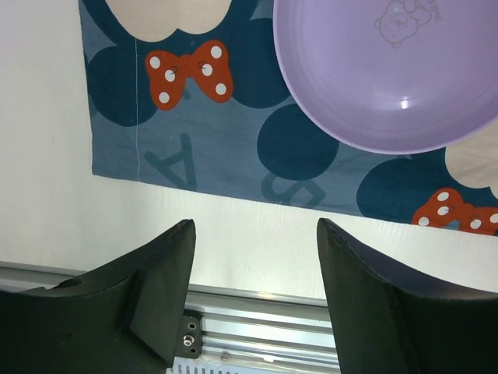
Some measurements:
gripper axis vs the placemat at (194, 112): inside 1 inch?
no
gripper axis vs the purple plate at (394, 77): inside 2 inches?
no
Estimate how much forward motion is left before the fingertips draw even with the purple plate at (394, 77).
Roughly 14.5 centimeters ahead of the tips.
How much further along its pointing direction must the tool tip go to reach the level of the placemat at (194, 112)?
Around 15.0 centimeters to go.
